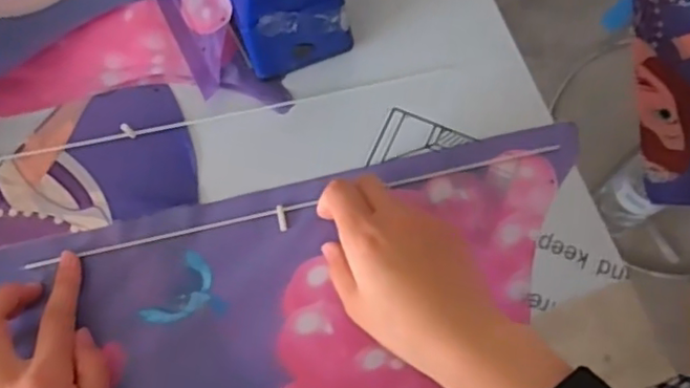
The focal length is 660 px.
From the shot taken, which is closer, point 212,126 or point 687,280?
point 212,126

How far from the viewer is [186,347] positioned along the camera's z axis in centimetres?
41.4

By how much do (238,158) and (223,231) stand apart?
0.050 meters

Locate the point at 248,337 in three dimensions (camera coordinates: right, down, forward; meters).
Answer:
(-0.061, 0.089, 0.413)

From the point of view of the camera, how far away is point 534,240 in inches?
16.51

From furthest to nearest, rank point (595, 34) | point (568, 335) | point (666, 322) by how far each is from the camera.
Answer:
point (595, 34) > point (666, 322) > point (568, 335)

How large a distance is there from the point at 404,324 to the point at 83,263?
221 mm

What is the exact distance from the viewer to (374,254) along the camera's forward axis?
34.7cm

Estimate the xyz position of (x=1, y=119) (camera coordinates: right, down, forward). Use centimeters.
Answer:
(-24.0, -5.2, 46.1)

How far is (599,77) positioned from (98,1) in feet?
2.366

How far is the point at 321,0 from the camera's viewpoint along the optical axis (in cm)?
39.7

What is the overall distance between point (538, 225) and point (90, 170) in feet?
0.991

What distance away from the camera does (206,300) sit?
42.2 centimetres

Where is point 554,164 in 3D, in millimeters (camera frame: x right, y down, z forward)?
(137, -20, 432)

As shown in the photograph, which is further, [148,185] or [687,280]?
[687,280]

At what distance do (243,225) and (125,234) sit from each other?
0.079 meters

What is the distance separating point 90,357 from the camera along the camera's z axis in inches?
15.94

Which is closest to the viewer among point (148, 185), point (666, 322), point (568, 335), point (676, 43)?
point (568, 335)

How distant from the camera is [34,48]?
463mm

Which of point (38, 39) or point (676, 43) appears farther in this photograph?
point (676, 43)

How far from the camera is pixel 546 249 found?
417mm

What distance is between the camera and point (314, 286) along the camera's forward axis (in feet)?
1.378

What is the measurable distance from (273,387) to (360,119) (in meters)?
0.184
